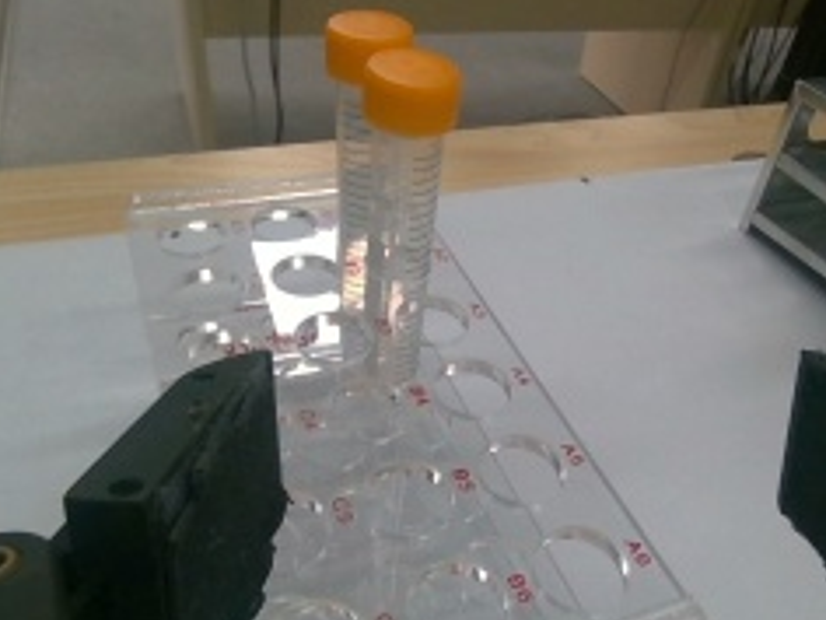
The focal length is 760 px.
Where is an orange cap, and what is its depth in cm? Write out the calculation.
Location: (411, 82)
Edge pixels: (365, 92), (460, 92)
Span in the image = 460 - 365 = 95 px
Physical span ≈ 2.0 cm
Depth = focal length · physical span / span in the image = 760 · 2.0 / 95 = 16.0 cm
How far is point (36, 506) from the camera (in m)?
0.213
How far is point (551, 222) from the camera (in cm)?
35.2
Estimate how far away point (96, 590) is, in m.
0.068
